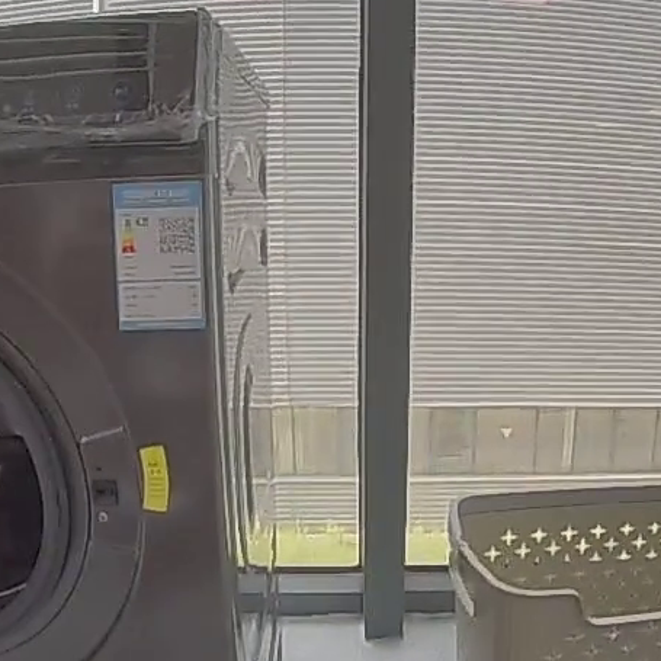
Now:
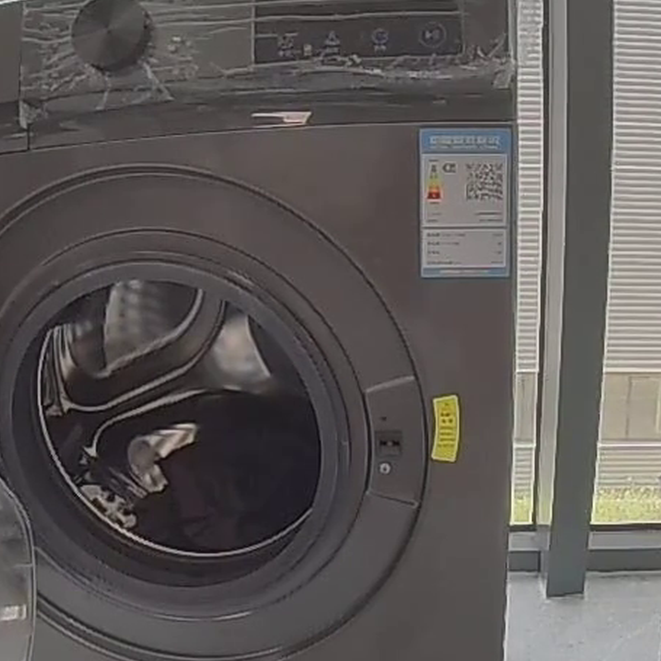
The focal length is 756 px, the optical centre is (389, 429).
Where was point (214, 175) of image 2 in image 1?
out of view
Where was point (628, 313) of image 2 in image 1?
[444, 353]
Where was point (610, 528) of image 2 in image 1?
[427, 569]
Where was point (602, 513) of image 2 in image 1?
[420, 554]
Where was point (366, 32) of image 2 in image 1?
[62, 90]
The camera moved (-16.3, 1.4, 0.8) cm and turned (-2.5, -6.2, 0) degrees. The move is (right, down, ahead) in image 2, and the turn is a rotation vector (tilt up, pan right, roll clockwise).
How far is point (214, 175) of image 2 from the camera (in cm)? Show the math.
In image 1: out of view, so can't triangulate
Depth by eye: about 53.4 cm
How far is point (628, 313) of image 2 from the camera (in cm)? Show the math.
In image 1: (444, 353)
Lens distortion: too large to triangulate
Depth by eye: about 116.4 cm
